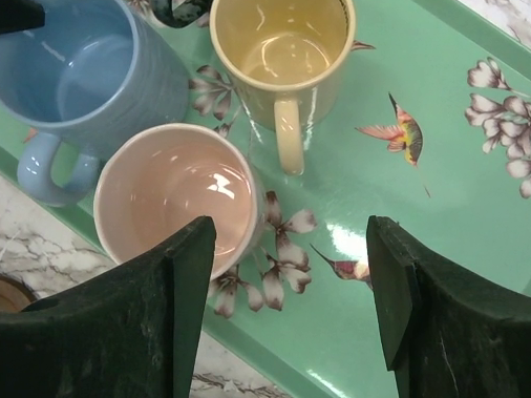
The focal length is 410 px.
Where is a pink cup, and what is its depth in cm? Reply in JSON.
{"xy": [171, 197], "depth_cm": 30.5}
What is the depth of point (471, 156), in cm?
31.6
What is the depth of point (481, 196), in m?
0.313
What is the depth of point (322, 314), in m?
0.299
